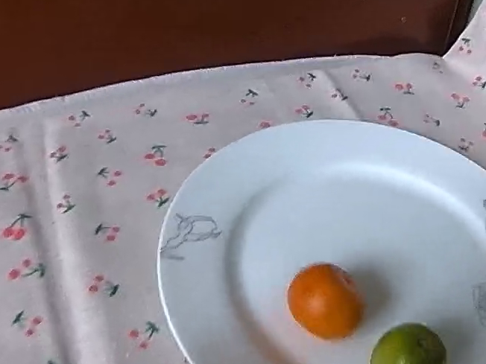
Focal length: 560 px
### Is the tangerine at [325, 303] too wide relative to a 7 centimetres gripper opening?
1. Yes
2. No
2

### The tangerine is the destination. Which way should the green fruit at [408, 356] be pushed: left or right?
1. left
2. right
1

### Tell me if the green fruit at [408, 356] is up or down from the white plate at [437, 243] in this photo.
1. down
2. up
1

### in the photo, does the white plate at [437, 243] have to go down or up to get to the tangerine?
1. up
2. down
2

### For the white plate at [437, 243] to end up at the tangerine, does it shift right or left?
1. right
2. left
2

